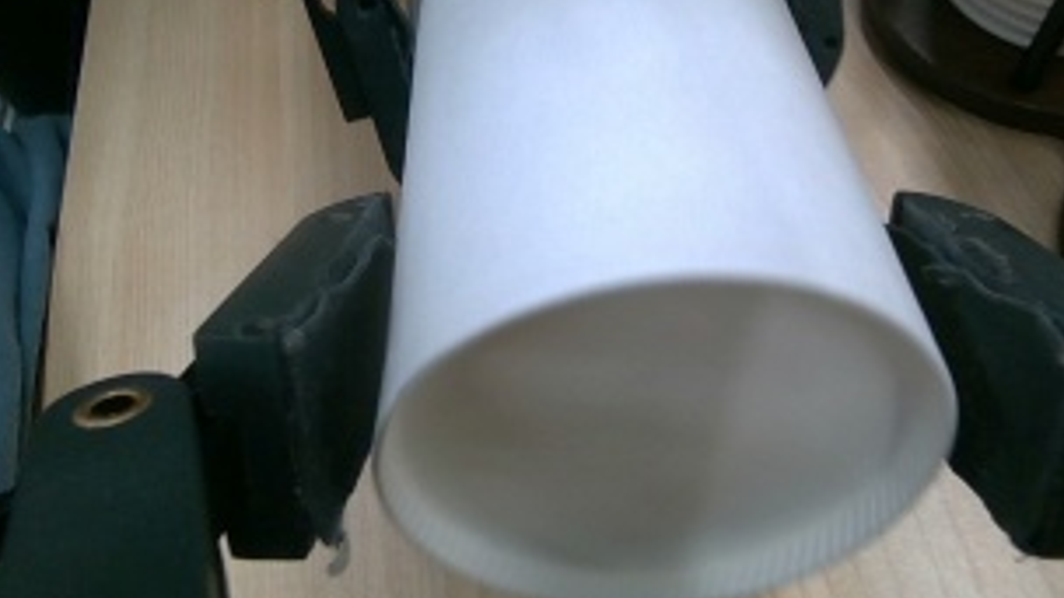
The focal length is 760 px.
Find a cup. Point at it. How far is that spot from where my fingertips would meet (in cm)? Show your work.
Where the fingertips would meet: pixel (639, 246), depth ≈ 11.2 cm
Cup: pixel (628, 183), depth ≈ 6.2 cm
Ahead = object depth - fingertip depth = 6.2 - 11.2 = -5.0 cm
Right of the fingertips ≈ -0.5 cm
Down from the fingertips ≈ -0.8 cm
Straight-line distance = √(ahead² + right² + down²) = √((-5.0)² + (-0.5)² + (-0.8)²) = 5.1 cm
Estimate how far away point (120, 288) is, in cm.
23.3
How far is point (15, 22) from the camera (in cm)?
36.5
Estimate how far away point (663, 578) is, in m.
0.080
